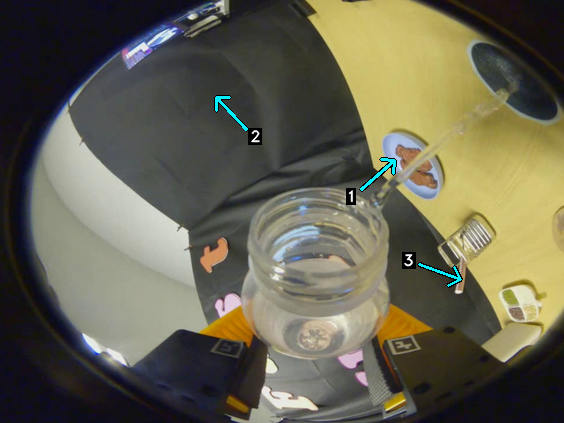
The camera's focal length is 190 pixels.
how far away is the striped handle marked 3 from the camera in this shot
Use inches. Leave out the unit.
7.7
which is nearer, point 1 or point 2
point 1
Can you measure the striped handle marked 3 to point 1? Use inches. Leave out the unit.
16.2
